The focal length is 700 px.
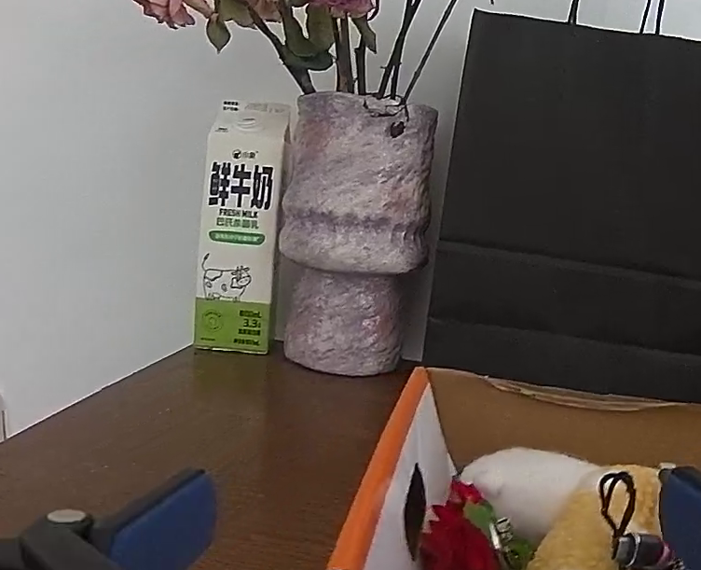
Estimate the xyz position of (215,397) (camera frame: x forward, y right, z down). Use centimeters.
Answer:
(53.2, -10.6, 8.7)

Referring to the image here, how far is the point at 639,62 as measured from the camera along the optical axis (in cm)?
52.2

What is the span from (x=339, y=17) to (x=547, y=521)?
40.8 centimetres

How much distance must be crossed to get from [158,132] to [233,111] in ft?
0.497

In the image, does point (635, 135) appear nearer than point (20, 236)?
Yes

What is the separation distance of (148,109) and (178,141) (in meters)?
0.056

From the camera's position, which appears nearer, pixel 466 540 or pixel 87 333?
pixel 466 540

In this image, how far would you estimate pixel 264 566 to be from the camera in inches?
12.03

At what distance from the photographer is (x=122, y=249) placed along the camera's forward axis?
0.788m

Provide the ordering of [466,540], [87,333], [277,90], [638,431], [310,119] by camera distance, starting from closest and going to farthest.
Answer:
1. [466,540]
2. [638,431]
3. [310,119]
4. [277,90]
5. [87,333]

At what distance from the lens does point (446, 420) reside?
15.68 inches

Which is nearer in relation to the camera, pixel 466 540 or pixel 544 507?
pixel 466 540

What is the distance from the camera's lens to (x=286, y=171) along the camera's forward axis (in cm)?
63.2

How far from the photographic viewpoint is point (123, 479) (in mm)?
376

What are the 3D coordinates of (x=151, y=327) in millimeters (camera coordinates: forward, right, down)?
(789, -233, 48)

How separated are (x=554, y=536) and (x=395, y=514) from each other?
6.8 cm

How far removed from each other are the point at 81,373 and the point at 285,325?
33.3 centimetres

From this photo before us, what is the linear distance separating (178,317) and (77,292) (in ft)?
0.482

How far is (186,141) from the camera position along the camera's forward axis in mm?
750

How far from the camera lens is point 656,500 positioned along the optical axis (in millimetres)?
270

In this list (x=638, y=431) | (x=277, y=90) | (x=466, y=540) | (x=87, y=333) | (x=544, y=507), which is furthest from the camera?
(x=87, y=333)

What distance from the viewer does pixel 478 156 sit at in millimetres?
563

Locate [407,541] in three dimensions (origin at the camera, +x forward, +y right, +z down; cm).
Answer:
(25.7, 2.1, 9.9)
